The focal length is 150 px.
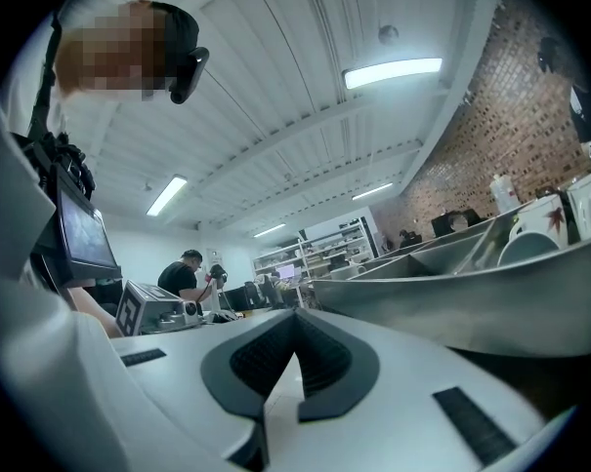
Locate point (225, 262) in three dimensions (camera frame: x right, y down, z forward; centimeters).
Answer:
(-188.0, 72.2, 371.1)

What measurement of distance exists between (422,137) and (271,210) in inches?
147.91

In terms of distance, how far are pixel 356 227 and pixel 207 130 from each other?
3.453m

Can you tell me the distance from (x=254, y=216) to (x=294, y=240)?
4.156ft

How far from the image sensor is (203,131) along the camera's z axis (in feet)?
4.478

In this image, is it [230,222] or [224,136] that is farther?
[230,222]

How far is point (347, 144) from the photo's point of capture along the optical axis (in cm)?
218.3

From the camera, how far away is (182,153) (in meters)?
1.533

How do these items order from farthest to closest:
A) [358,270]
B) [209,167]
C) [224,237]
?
[224,237], [209,167], [358,270]

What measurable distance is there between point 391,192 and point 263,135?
3523mm

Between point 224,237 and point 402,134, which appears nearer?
point 402,134

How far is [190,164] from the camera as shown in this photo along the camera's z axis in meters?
1.760

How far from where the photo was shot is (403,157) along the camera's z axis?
2580mm

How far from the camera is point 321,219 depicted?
3855 millimetres

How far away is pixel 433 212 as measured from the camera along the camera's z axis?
2369mm

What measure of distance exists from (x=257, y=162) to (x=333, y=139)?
49.76 inches

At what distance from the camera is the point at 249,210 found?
3.510m

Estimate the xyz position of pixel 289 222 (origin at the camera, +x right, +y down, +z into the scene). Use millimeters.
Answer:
(-166, -370, 4115)

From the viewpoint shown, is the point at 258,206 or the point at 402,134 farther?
the point at 258,206

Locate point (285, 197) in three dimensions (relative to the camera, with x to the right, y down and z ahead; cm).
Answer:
(-21.8, -85.4, 318.9)

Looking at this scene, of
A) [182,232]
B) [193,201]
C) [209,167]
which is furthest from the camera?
[182,232]

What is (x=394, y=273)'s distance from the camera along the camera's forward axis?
0.336 meters

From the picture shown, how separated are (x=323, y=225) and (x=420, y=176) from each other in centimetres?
259.6
